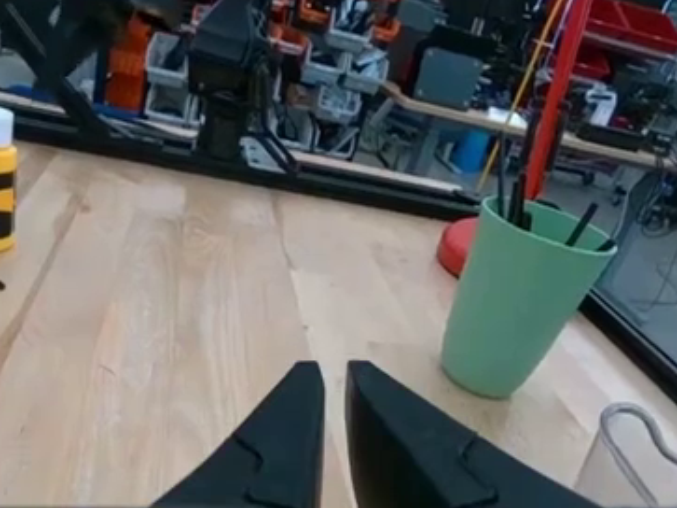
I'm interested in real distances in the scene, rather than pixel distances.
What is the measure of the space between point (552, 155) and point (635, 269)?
3.252m

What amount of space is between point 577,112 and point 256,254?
255.4cm

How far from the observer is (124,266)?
450 mm

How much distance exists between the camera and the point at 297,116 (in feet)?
7.509

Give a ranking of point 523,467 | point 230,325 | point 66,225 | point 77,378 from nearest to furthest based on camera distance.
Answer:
point 523,467, point 77,378, point 230,325, point 66,225

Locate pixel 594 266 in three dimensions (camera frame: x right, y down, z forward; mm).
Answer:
(152, 8, 381)

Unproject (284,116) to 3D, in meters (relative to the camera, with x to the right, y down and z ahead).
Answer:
(-0.210, -0.514, 2.293)

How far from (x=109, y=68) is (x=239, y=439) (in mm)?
2694

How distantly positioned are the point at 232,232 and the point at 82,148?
8.63 inches

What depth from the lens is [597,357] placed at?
54.3 centimetres

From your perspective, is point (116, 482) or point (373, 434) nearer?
point (373, 434)

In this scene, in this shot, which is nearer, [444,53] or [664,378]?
[664,378]

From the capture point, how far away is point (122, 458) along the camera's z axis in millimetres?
284

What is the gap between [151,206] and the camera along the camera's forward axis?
0.566 metres

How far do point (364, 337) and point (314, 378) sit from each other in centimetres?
36.4

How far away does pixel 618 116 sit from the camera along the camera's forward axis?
2820mm

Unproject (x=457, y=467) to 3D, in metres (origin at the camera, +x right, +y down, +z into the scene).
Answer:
(0.013, 0.023, 0.067)

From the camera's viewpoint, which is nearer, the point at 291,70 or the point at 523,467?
the point at 523,467

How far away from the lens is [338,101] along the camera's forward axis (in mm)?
2239

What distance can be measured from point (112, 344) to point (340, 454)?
15.4cm

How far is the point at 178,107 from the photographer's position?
2.163 meters

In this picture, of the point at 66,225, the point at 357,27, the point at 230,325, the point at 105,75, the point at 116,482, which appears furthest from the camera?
the point at 105,75

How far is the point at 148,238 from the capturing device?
50.4 cm
